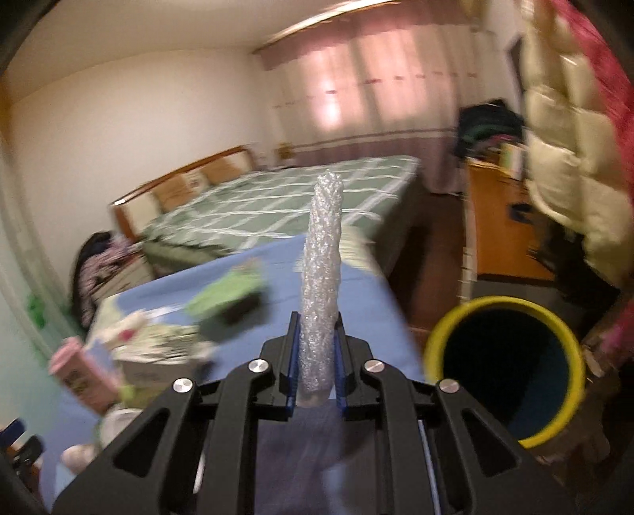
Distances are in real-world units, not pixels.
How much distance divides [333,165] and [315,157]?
110.4 cm

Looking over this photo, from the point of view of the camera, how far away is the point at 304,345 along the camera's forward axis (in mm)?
99

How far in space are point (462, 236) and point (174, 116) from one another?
10.443 ft

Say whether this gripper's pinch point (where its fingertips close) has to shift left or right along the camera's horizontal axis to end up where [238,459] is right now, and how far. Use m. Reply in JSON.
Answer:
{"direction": "left", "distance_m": 0.018}

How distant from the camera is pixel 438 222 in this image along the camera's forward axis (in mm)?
2103

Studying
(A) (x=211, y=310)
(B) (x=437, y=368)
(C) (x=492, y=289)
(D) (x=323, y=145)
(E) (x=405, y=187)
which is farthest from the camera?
(D) (x=323, y=145)

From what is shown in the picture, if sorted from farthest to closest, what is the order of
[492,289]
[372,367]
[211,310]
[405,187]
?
[405,187] > [492,289] > [211,310] > [372,367]

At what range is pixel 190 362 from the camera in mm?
206

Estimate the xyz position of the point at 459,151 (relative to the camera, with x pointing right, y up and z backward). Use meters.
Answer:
(1.313, 0.987, -1.770)

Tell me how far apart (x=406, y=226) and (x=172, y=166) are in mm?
2381

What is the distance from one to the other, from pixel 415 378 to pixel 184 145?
2933 mm

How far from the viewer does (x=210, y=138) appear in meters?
2.49

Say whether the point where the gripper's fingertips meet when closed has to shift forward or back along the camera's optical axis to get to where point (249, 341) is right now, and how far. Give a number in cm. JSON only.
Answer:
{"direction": "forward", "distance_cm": 15.1}

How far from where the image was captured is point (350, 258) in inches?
14.84

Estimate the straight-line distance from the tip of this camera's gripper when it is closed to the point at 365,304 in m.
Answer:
0.17

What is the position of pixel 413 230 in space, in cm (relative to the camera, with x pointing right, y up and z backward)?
(92.0, 27.9, -211.6)

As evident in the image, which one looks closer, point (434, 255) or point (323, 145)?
point (434, 255)

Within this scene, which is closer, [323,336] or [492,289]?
[323,336]

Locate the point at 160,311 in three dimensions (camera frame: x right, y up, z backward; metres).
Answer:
(-0.290, -0.095, -0.386)

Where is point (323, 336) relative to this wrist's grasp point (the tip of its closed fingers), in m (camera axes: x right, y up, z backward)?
(0.003, 0.004, 0.029)

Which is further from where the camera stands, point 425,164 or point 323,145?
point 323,145

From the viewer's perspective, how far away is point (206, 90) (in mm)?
2283

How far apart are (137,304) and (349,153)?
3.01 m

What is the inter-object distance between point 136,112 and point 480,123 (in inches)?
131.25

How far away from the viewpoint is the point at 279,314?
0.31m

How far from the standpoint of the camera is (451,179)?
7.616 ft

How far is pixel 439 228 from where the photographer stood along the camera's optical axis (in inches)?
79.46
